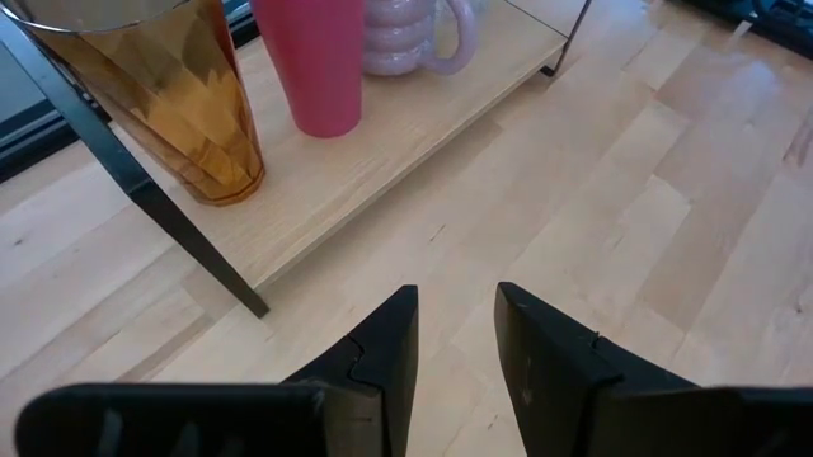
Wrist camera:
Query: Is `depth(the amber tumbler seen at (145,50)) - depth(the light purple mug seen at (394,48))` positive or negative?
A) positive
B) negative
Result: B
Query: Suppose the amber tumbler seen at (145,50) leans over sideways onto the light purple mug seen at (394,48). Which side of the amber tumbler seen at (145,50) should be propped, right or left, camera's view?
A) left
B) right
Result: B
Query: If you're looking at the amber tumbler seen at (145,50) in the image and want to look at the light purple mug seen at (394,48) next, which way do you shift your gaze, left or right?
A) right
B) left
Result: A
